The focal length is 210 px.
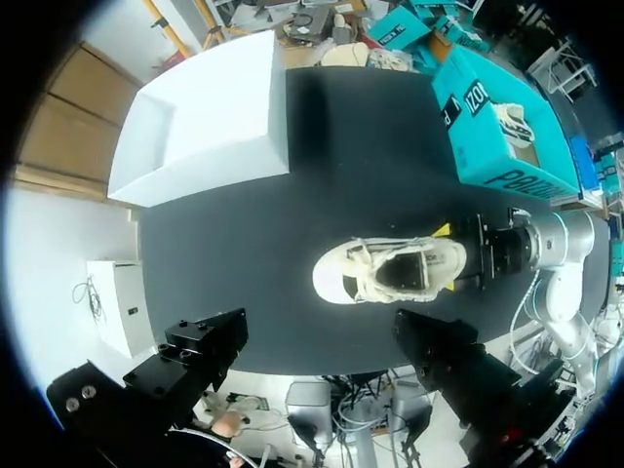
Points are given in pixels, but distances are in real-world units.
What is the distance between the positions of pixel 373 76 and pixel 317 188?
32.5 cm

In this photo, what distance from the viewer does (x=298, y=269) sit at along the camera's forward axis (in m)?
0.354

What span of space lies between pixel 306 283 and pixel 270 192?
0.175m

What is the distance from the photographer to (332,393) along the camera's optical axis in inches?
34.59

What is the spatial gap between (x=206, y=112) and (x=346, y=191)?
1.300 ft

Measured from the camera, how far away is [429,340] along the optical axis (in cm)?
6.8

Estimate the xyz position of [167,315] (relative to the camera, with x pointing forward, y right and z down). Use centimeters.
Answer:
(36.6, -36.0, 17.9)

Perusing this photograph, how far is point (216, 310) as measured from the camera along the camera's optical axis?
0.360 m

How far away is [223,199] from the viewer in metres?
0.365

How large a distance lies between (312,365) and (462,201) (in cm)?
44.4

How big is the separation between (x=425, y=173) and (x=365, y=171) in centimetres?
12.4

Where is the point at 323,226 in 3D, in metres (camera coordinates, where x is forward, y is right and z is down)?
(0.354, 0.008, -0.023)

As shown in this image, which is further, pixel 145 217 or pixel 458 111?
pixel 145 217

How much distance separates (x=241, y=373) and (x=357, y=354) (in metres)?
1.144

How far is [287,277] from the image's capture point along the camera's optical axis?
1.162ft

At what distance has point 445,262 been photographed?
30.8cm

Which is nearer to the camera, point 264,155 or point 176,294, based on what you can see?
point 264,155

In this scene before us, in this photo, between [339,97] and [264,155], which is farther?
[339,97]

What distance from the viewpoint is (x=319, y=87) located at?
14.40 inches

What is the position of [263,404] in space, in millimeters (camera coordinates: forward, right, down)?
(1046, -380, 1135)

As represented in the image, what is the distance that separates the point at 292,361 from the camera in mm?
347
